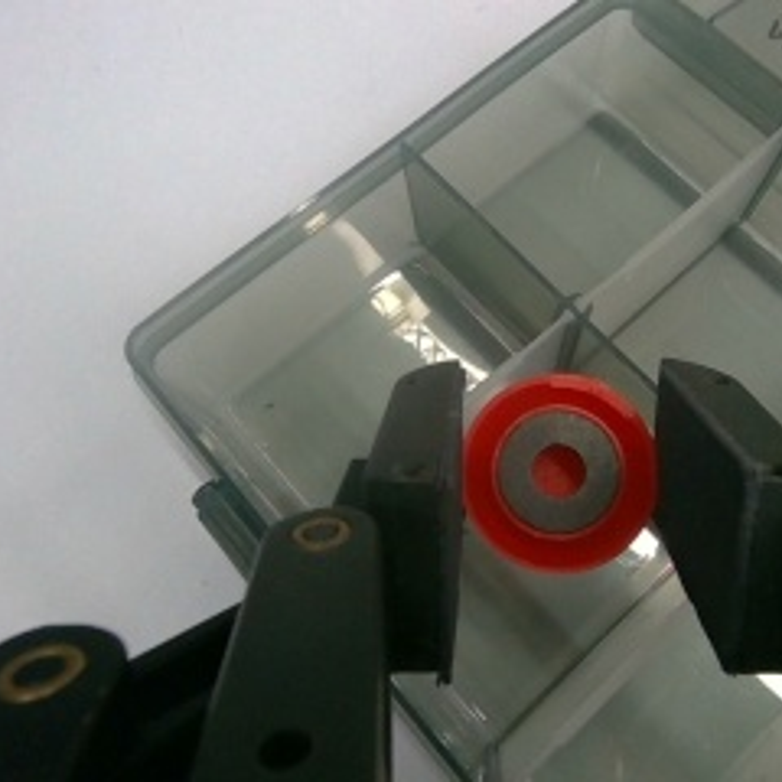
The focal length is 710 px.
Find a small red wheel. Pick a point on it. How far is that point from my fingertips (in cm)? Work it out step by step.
Where the fingertips would meet: at (550, 431), depth ≈ 11.2 cm
Small red wheel: at (558, 474), depth ≈ 9.3 cm
Ahead = object depth − fingertip depth = 9.3 − 11.2 = -1.9 cm
Right of the fingertips ≈ 0.0 cm
Down from the fingertips ≈ 0.4 cm
Distance = √(ahead² + right² + down²) = √((-1.9)² + 0.0² + 0.4²) = 1.9 cm
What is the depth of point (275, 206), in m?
0.179
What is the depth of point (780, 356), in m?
0.166
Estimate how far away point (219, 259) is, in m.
0.174
